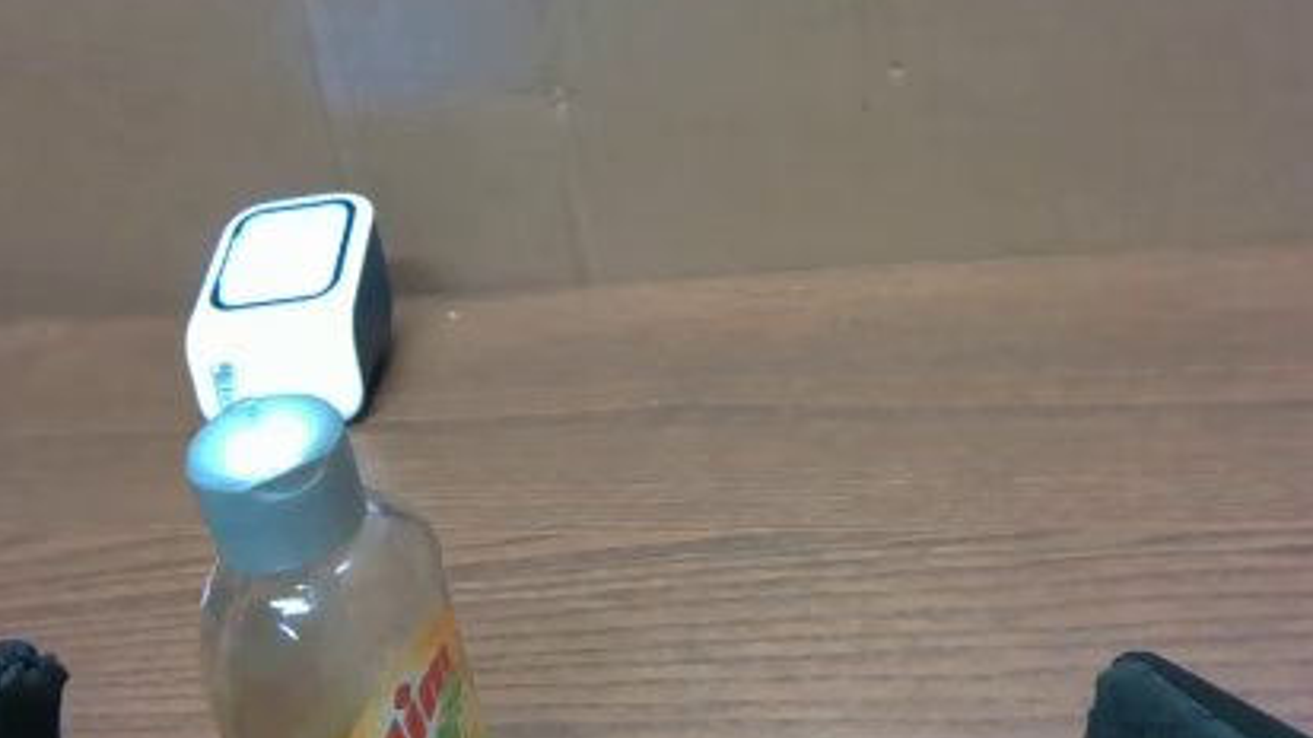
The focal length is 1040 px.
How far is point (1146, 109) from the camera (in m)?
0.550
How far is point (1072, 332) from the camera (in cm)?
51.0
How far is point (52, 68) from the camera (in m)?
0.674
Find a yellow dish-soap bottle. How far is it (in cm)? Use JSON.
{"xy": [335, 650], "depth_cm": 21.2}
